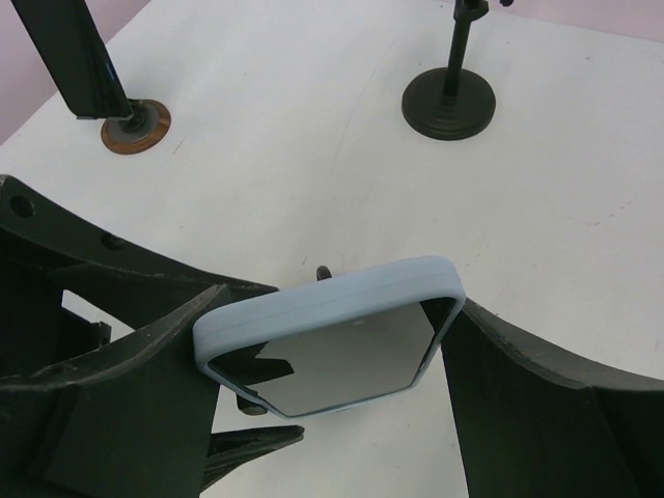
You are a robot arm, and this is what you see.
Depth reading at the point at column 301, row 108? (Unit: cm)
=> ~52.6 cm
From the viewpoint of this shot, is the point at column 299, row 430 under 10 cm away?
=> No
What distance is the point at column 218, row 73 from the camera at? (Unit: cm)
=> ~57.2 cm
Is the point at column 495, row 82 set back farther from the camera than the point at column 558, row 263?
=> Yes
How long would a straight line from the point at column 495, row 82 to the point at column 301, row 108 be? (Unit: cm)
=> ~25.1 cm
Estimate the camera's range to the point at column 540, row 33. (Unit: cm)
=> ~54.6 cm
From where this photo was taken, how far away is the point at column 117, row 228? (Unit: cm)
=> ~46.8 cm
